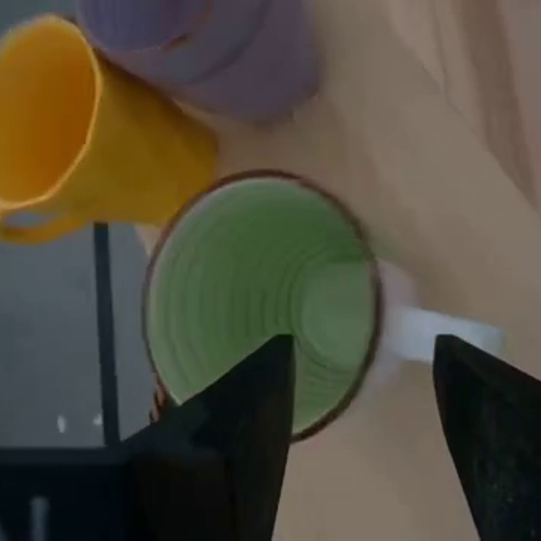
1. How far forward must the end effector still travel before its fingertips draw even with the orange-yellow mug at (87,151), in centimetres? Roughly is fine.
roughly 10 centimetres
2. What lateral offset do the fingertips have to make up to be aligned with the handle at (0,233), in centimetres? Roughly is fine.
left: 17 centimetres
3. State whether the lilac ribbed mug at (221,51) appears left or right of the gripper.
left
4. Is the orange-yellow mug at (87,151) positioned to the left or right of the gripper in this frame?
left
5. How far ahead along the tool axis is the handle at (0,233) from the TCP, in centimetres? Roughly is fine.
roughly 13 centimetres
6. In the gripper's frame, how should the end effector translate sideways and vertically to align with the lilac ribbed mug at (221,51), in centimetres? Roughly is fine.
left: 5 centimetres / up: 7 centimetres
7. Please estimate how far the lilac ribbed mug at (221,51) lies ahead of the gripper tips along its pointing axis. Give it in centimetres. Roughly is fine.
roughly 11 centimetres
